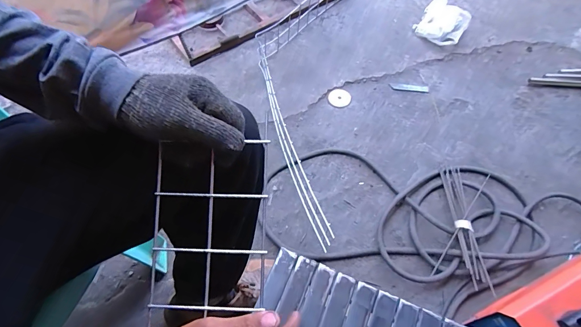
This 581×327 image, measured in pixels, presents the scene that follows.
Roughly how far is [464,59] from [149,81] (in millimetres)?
1148

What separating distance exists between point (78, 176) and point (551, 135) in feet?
3.862

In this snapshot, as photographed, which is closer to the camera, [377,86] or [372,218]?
[372,218]

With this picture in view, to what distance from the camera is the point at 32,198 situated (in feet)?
1.281

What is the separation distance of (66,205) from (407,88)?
3.207 feet

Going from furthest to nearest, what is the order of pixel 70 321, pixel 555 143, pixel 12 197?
pixel 555 143 → pixel 70 321 → pixel 12 197

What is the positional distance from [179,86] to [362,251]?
24.97 inches

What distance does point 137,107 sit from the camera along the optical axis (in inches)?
11.84

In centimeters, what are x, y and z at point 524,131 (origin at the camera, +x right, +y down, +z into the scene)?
(69.2, -9.4, 99.4)

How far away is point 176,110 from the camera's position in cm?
29.9

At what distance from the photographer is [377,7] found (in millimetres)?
1271

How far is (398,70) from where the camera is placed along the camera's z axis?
111.5cm

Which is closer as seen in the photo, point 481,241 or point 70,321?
point 70,321

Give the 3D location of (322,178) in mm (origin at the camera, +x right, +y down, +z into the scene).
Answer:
(87, 40, 910)

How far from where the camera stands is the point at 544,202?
87.4 cm

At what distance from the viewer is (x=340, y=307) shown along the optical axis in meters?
0.385

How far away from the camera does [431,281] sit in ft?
2.477

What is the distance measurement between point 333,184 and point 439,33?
27.70 inches

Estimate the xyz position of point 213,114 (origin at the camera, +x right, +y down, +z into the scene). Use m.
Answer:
(-0.074, -0.047, 0.324)

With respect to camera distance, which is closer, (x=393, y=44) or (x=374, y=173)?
(x=374, y=173)

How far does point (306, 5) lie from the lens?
1.213 metres

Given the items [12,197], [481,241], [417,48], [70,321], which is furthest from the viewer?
[417,48]

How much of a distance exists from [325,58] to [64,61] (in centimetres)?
92.3
